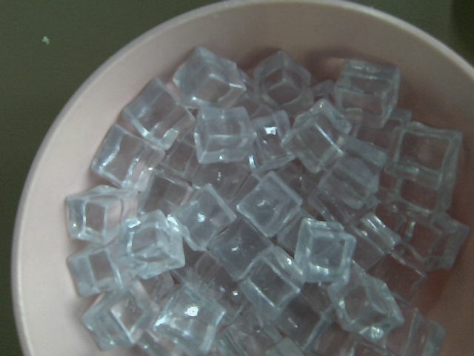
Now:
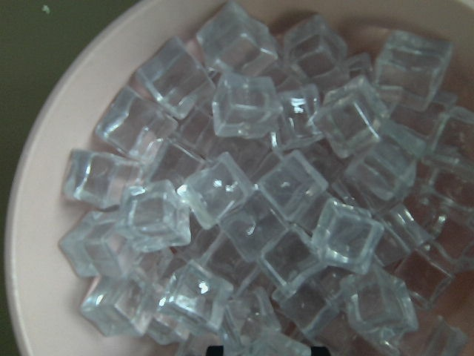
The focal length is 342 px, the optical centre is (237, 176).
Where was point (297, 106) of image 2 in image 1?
[269, 131]
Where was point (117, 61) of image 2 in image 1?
[104, 103]
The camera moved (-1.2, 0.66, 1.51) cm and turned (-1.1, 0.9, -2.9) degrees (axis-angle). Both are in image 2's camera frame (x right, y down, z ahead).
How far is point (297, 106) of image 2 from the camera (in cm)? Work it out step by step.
Same point in image 1: (269, 131)
Lens distortion: small
With the camera's turn undone = (269, 131) rotated by (1.1, -0.9, 2.9) degrees = (266, 126)
Shift in x = 266 - 297 = -31 px
Pixels from centre = 266 - 237 = 29 px
Depth = (focal length * move right - pixels from centre * move ahead) / shift = (342 * (-1.2) - 29 * 1.51) / (-31) = (-410.4 - 43.79) / (-31) = -454.19 / (-31) = 14.7 cm
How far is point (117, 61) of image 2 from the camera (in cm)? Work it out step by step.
Same point in image 1: (104, 103)
Lens distortion: small
With the camera's turn undone = (104, 103) rotated by (1.1, -0.9, 2.9) degrees = (101, 89)
Shift in y = 89 - 61 = 28 px
Pixels from centre = 89 - 176 = -87 px
Depth = (focal length * move down - pixels from centre * move ahead) / shift = (342 * 0.66 - (-87) * 1.51) / 28 = (225.72 - (-131.37)) / 28 = 357.09 / 28 = 12.8 cm
